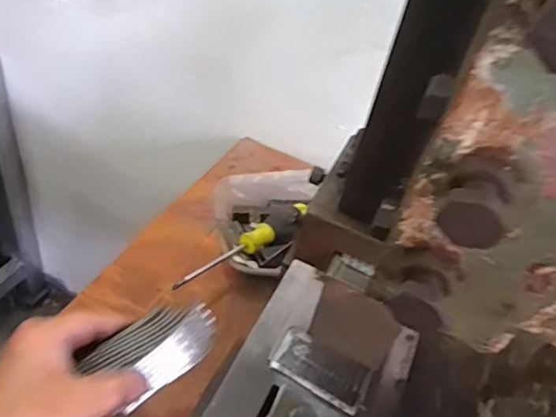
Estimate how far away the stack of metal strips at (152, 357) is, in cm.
30.4
